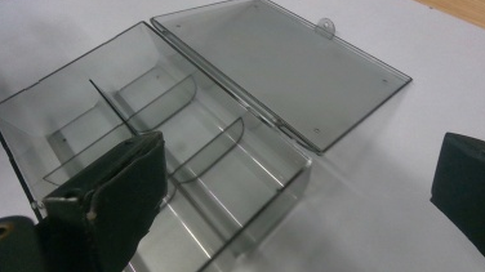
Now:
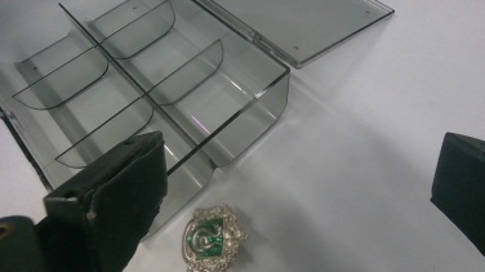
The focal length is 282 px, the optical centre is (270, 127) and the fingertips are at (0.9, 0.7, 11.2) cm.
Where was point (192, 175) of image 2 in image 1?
[218, 267]
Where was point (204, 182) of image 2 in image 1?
[227, 270]
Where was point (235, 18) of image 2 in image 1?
[256, 102]
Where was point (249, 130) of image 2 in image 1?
[273, 214]
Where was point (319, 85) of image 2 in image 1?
[339, 159]
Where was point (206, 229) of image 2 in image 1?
out of view
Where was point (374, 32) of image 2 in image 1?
[393, 103]
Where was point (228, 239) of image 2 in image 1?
out of view
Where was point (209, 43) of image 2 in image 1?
[231, 120]
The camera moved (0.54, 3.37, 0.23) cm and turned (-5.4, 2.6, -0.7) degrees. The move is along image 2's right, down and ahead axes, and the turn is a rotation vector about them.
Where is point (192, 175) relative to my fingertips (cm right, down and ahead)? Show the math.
Match in image 1: (218, 267)
Lens distortion: small
Without the rotation = (218, 267) rotated by (5.4, -2.6, 0.7) degrees = (206, 236)
Shift in y = 236 - 175 = 61 px
Pixels from centre = 236 - 127 = 109 px
Depth = (focal length * move down - pixels from centre * move ahead) / shift = (282 * 3.37 - 109 * 0.23) / 61 = (950.34 - 25.07) / 61 = 925.27 / 61 = 15.2 cm
Right of the camera = (x - centre x) * depth / focal length = (192 - 270) * 15.2 / 282 = -4.2 cm
Down from the camera = (y - centre y) * depth / focal length = (175 - 127) * 15.2 / 282 = 2.6 cm
From the fingertips = (right, down, depth) - fingertips = (-4.2, 2.6, 15.2) - (0.9, 0.7, 11.2) = (-5.1, 1.9, 4.0) cm
Between the fingers? no
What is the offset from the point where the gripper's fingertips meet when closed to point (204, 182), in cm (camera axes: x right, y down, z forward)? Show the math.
Match in image 1: (227, 270)
Lens distortion: small
Without the rotation = (227, 270) rotated by (5.4, -2.6, 0.7) degrees = (214, 238)
Shift in y = 238 - 182 = 56 px
Pixels from centre = 238 - 127 = 111 px
Depth = (focal length * move down - pixels from centre * move ahead) / shift = (282 * 3.37 - 111 * 0.23) / 56 = (950.34 - 25.53) / 56 = 924.81 / 56 = 16.5 cm
Right of the camera = (x - centre x) * depth / focal length = (204 - 270) * 16.5 / 282 = -3.9 cm
Down from the camera = (y - centre y) * depth / focal length = (182 - 127) * 16.5 / 282 = 3.2 cm
From the fingertips = (right, down, depth) - fingertips = (-3.9, 3.2, 16.5) - (0.9, 0.7, 11.2) = (-4.8, 2.5, 5.3) cm
Between the fingers? no
